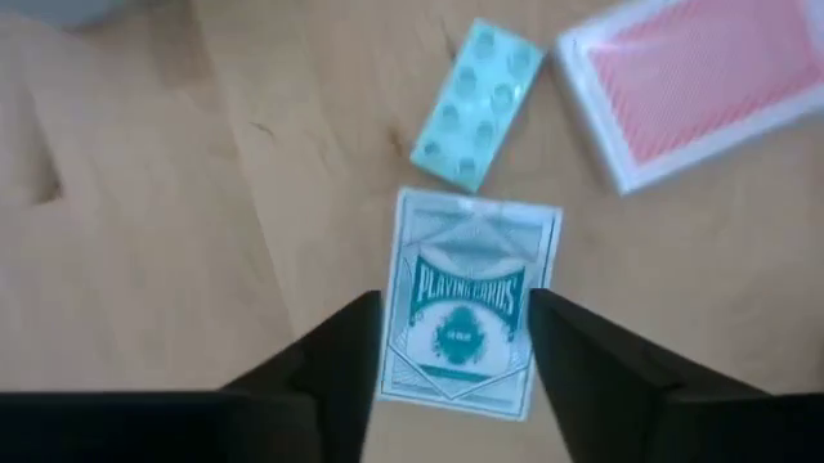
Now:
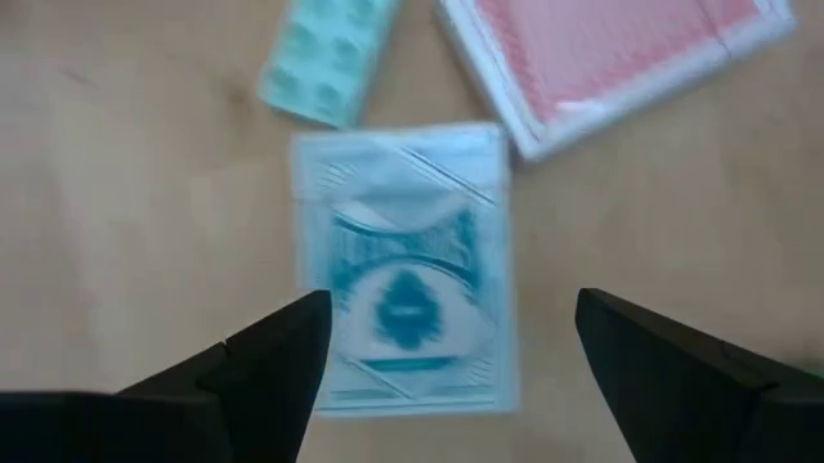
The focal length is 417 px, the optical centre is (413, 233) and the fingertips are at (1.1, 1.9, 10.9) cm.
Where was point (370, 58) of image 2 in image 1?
[504, 136]
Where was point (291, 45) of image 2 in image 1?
[442, 120]
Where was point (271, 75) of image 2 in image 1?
[422, 144]
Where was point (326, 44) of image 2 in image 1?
[470, 123]
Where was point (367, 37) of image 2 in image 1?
[505, 123]
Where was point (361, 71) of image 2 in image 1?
[495, 148]
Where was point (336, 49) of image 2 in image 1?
[478, 129]
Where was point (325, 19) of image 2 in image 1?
[468, 101]
